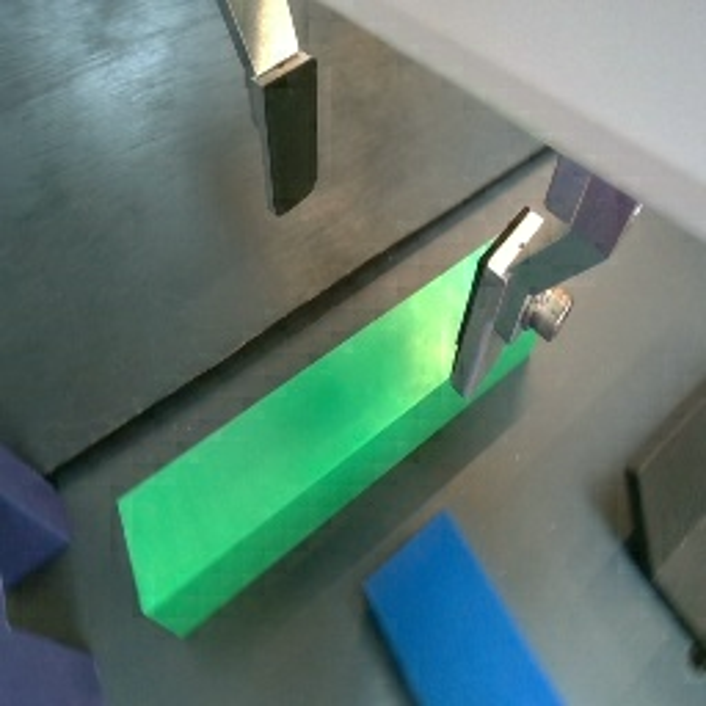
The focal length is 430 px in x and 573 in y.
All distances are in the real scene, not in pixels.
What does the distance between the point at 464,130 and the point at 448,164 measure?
0.02 m

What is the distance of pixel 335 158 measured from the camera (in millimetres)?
244

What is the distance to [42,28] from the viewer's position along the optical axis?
19.4 centimetres

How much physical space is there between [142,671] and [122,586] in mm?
29

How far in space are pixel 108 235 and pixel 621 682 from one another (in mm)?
265

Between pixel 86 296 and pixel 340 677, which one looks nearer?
pixel 340 677

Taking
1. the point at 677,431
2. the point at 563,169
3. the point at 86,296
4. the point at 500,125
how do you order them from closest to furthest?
the point at 563,169 < the point at 677,431 < the point at 86,296 < the point at 500,125

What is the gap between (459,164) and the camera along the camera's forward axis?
0.897ft

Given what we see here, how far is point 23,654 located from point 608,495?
23.5 cm

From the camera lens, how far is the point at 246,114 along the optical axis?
0.23 metres

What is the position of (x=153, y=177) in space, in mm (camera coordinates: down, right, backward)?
(-66, -95, -213)

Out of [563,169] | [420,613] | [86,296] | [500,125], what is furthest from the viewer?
[500,125]

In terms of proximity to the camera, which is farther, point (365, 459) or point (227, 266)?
point (227, 266)

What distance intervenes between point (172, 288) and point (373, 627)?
154mm

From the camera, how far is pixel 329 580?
18.7cm

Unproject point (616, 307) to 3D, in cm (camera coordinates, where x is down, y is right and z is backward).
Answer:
(-2.1, 15.6, -24.7)

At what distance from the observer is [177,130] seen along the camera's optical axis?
216 mm

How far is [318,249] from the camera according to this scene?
0.800 feet

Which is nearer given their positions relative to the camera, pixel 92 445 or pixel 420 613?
pixel 420 613

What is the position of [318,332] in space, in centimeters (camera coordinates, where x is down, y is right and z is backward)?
(-1.0, -1.5, -24.6)

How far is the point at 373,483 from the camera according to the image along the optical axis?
0.676 feet

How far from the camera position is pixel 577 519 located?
0.639 ft
